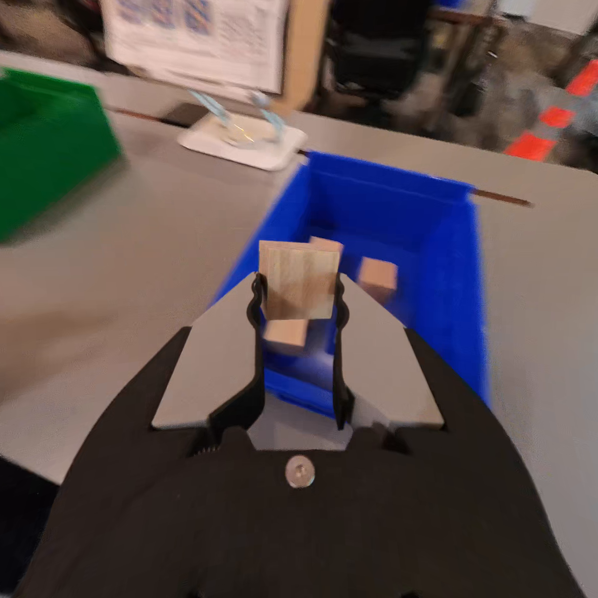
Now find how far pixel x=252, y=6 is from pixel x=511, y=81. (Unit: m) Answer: 4.128 m or so.
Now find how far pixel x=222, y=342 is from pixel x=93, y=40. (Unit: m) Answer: 4.044 m or so.
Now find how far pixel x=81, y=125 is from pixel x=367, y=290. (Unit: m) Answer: 0.516 m or so.
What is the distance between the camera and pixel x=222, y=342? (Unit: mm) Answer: Roughly 86 mm from the viewpoint.
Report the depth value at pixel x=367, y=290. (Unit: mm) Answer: Approximately 306 mm.
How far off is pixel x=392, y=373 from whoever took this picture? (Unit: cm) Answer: Roughly 7.5 cm from the viewpoint.
